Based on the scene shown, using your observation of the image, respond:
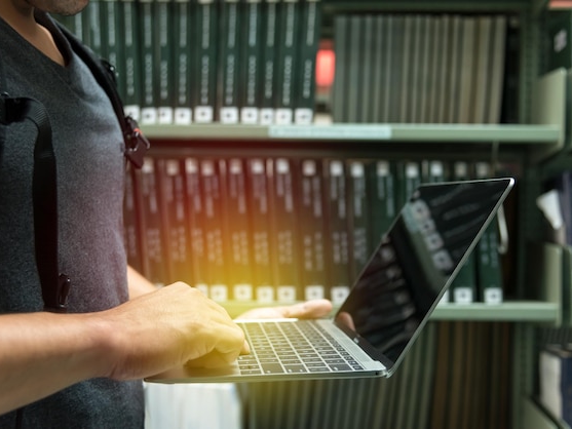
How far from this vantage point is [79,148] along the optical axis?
712 millimetres

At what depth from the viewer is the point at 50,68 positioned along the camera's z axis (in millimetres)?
689

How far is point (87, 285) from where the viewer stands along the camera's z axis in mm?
698

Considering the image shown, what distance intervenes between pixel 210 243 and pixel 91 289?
70cm

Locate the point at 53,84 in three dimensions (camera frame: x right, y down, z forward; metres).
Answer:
(-0.28, -0.16, 0.69)

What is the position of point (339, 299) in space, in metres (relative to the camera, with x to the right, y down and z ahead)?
(0.13, 0.20, 1.37)

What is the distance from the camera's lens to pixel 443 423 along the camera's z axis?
1.53m

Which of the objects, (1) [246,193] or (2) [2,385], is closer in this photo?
(2) [2,385]

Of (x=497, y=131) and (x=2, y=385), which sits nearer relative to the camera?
(x=2, y=385)

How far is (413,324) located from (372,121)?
833 mm

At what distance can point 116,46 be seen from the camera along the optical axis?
143cm

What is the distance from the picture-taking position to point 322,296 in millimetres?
1390

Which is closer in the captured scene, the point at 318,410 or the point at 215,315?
the point at 215,315

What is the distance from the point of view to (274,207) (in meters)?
1.41

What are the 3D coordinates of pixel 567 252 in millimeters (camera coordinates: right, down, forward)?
(663, 91, 1336)

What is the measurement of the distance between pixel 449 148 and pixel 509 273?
0.38 metres

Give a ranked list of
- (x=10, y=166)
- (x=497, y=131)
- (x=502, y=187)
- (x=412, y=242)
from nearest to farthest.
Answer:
(x=10, y=166) → (x=502, y=187) → (x=412, y=242) → (x=497, y=131)

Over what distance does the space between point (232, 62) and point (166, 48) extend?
0.17 meters

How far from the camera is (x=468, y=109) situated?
1448 millimetres

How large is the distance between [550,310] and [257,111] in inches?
33.4

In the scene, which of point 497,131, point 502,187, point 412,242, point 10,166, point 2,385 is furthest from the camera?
point 497,131

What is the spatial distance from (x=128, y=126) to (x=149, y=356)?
0.46 meters

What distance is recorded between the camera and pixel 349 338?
0.85 m
